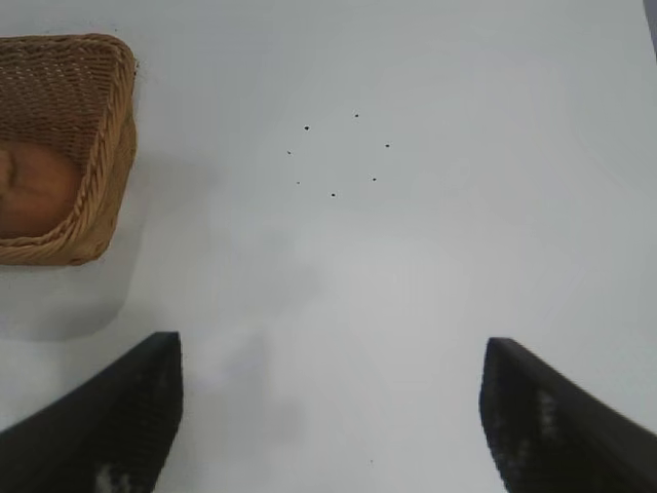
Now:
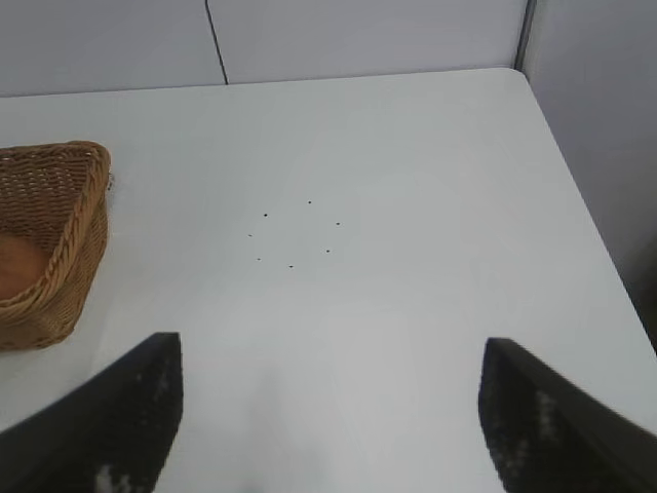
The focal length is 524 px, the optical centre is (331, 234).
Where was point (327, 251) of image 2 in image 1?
[374, 179]
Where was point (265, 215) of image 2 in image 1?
[306, 128]
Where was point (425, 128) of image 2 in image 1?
[497, 21]
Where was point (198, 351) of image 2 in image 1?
[235, 286]
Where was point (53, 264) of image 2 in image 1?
[82, 198]
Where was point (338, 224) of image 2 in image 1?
[385, 146]
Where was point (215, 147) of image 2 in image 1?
[249, 29]
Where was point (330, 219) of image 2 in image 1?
[377, 139]
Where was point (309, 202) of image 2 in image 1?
[356, 116]
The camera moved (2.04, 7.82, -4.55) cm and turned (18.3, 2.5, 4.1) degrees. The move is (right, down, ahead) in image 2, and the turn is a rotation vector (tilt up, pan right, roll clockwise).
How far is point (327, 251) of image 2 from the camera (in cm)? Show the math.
Same point in image 1: (374, 179)
Lens distortion: small
Without the rotation = (374, 179) rotated by (-18.3, -2.5, -4.1) degrees = (353, 346)
Disparity in y = 346 - 251 = 95 px
Pixels from centre = 346 - 234 = 112 px
Depth = (focal length × move down - pixels from centre × move ahead) / disparity = (524 × 7.82 - 112 × (-4.55)) / 95 = (4097.68 - (-509.6)) / 95 = 4607.28 / 95 = 48.5 cm
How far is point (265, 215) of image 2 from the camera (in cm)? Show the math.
Same point in image 1: (306, 128)
Lens distortion: small
Without the rotation = (306, 128) rotated by (-18.3, -2.5, -4.1) degrees = (282, 300)
Disparity in y = 300 - 215 = 85 px
Pixels from centre = 300 - 234 = 66 px
Depth = (focal length × move down - pixels from centre × move ahead) / disparity = (524 × 7.82 - 66 × (-4.55)) / 85 = (4097.68 - (-300.3)) / 85 = 4397.98 / 85 = 51.7 cm
